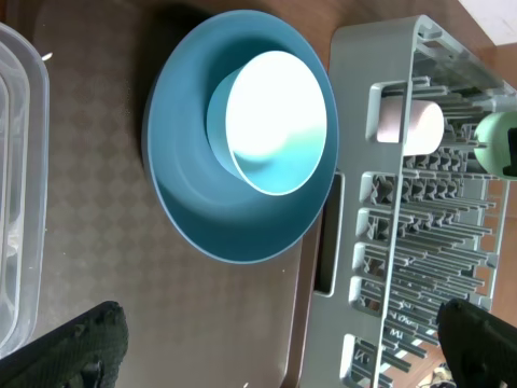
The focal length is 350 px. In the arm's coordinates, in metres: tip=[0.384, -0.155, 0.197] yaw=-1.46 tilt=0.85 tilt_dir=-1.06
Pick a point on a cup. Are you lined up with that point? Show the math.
Cup: at (267, 123)
Spot straight below the gripper: (60, 209)
Error right in the image: about 0.184 m
Error up in the image: about 0.062 m
Image right, in the arm's axes = (cos(yaw), sin(yaw)) = (cos(-1.46), sin(-1.46)) = (0.111, -0.994)
Image up, in the arm's axes = (-sin(yaw), cos(yaw)) = (0.994, 0.111)
Move = error right * image right + error up * image up = 0.184 * (0.111, -0.994) + 0.062 * (0.994, 0.111) = (0.082, -0.176) m
New position = tip + move = (0.384, -0.155) + (0.082, -0.176) = (0.466, -0.331) m
Length of the move = sqrt(0.082^2 + (-0.176)^2) = 0.194 m
Lined up (within 0.02 m)? 0.194 >= 0.02, so no
